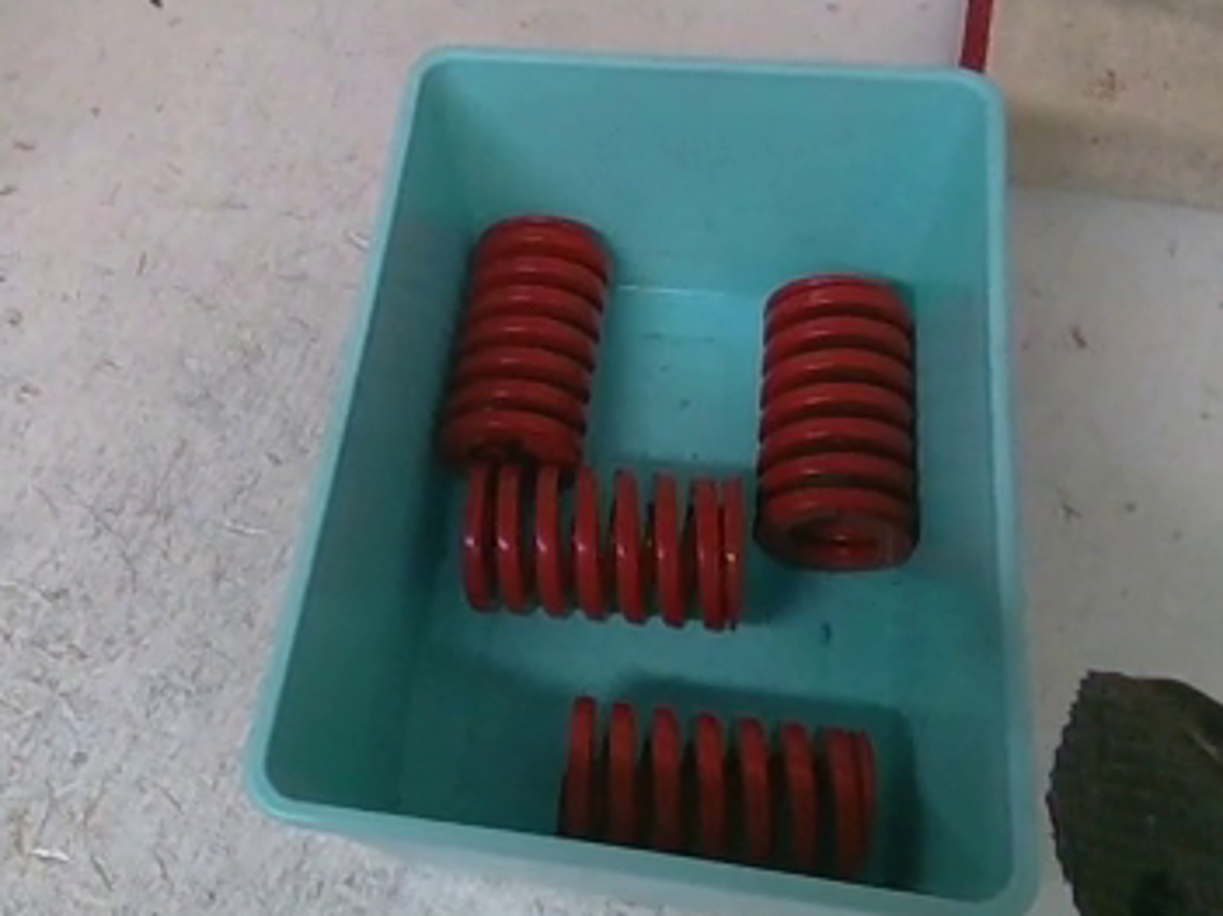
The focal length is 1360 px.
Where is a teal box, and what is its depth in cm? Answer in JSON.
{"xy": [412, 726], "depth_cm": 26.0}
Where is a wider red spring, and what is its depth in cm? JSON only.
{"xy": [719, 788], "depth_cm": 22.1}
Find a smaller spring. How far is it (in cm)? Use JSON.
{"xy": [566, 552], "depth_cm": 25.0}
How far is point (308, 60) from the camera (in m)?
0.360
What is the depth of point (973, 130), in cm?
24.1
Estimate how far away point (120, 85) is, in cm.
36.4
